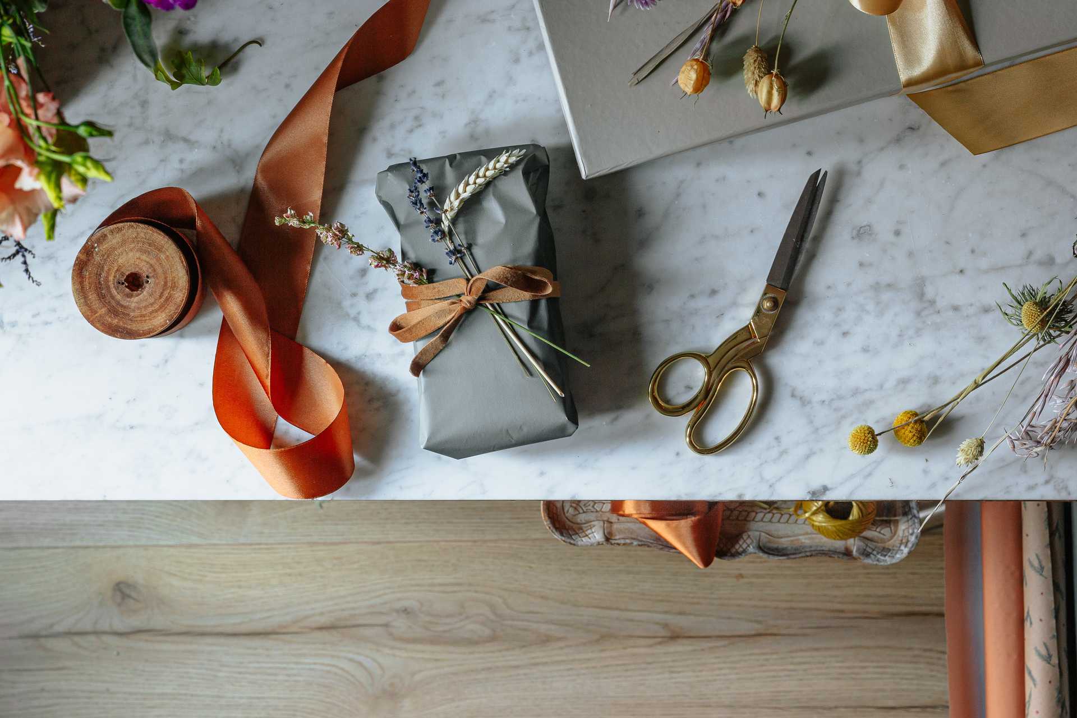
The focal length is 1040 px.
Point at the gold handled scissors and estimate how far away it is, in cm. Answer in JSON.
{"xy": [744, 335], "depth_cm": 73.2}
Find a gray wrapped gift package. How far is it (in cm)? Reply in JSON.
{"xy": [477, 349], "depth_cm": 70.2}
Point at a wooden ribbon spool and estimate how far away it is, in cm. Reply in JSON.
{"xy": [137, 280], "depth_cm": 72.7}
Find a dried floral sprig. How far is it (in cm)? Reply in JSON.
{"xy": [460, 253], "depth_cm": 69.7}
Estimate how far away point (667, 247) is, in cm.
74.7
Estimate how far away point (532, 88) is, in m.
0.75
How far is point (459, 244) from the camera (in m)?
0.70
